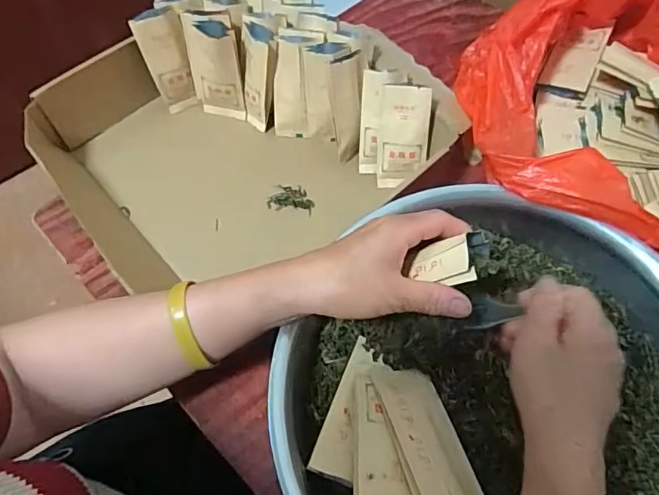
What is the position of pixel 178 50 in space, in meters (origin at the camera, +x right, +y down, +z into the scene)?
(-0.162, -0.212, 0.543)

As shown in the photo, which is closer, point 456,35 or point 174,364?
point 174,364

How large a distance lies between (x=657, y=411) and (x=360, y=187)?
33.9 centimetres

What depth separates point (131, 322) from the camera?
1.161 feet

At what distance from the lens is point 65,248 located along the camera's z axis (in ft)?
1.716

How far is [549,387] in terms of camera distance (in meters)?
0.303

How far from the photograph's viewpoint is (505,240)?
1.460ft

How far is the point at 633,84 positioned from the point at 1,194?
1232mm

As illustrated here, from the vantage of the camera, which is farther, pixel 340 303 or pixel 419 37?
pixel 419 37

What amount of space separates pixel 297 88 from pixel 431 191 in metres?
0.203

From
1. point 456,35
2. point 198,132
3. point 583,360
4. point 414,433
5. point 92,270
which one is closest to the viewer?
point 583,360

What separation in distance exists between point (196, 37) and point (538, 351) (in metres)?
0.435

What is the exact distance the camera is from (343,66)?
1.614 feet

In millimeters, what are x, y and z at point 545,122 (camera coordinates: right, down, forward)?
(231, -133, 523)

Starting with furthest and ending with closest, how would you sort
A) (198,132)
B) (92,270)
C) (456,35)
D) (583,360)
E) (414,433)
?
1. (456,35)
2. (198,132)
3. (92,270)
4. (414,433)
5. (583,360)

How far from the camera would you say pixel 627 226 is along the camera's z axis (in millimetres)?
389

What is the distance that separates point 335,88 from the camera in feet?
1.676

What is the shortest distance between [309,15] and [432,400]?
0.410m

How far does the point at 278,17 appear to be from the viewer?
1.767 feet

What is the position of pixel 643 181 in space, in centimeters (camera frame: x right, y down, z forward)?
(31.8, -6.7, 49.1)

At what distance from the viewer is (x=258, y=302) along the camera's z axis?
34.3 centimetres

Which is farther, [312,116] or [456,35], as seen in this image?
[456,35]

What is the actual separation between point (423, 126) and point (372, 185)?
8.7 centimetres
